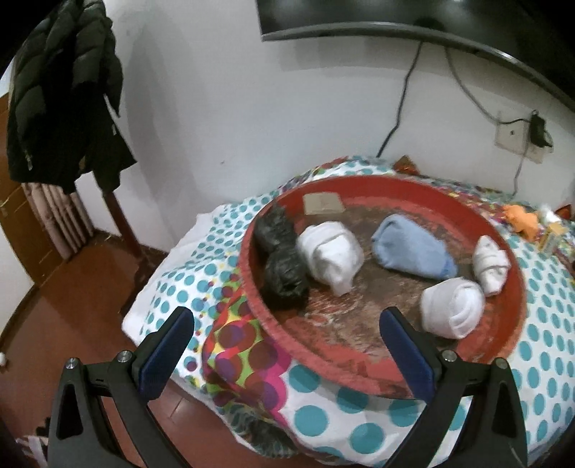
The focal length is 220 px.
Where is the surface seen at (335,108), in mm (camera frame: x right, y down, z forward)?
(108, -301, 418)

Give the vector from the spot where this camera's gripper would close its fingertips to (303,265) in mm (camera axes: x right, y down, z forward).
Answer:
(14, -16, 53)

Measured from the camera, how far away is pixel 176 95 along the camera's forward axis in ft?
1.71

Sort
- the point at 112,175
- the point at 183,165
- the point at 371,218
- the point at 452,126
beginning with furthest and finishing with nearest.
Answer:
the point at 183,165 > the point at 112,175 > the point at 452,126 > the point at 371,218

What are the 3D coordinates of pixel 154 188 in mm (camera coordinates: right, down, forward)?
(-595, -247, 846)

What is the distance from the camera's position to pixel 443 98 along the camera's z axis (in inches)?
11.65

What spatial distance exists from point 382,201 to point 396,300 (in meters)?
0.20

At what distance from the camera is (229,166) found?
626 mm

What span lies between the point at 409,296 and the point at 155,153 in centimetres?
92.2

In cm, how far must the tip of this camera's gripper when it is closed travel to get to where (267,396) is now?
7.9

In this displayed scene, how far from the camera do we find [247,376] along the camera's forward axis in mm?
148

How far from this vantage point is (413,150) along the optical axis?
0.40m

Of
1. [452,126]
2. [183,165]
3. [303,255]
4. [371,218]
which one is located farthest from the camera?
[183,165]

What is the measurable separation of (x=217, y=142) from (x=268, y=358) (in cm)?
61.2

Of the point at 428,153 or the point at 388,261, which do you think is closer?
the point at 388,261

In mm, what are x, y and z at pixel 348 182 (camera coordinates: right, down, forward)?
(99, -97, 334)

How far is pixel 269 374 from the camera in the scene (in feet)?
0.49

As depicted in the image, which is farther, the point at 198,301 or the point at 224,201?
the point at 224,201

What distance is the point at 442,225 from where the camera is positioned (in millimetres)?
266

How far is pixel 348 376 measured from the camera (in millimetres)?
106

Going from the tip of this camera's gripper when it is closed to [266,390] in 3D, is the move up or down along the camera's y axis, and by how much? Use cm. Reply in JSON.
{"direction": "down", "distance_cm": 7.4}

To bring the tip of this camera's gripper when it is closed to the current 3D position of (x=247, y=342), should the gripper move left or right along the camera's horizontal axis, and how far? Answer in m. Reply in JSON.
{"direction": "left", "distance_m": 0.033}

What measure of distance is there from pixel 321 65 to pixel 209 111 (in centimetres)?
34.2

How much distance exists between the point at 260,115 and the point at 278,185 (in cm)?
20.2

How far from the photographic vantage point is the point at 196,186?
0.73 m

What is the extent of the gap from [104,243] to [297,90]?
6.924 ft
